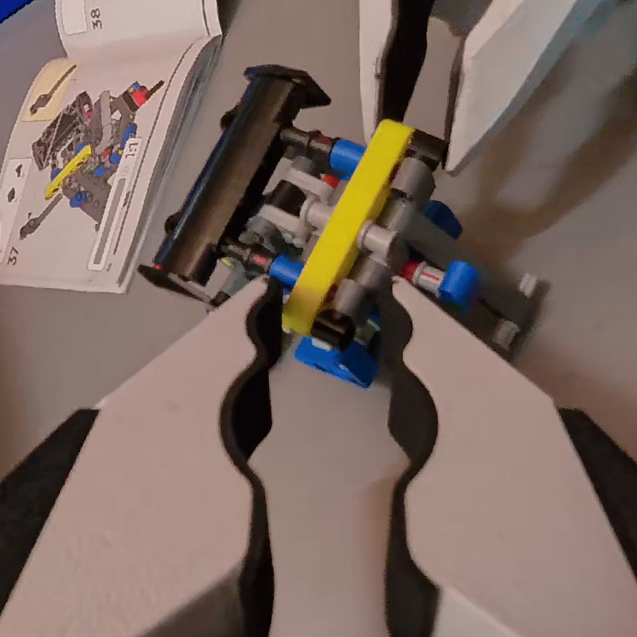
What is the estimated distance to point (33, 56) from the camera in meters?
0.385

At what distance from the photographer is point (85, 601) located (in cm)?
6.7

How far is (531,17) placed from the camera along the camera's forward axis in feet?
0.446

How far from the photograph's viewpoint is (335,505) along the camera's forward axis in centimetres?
18.8

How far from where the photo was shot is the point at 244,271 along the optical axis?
6.22 inches

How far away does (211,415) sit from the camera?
9.4 cm

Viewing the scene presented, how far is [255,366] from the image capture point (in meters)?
0.104

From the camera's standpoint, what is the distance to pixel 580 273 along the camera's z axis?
0.187 m

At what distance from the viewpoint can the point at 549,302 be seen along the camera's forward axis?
7.37 inches
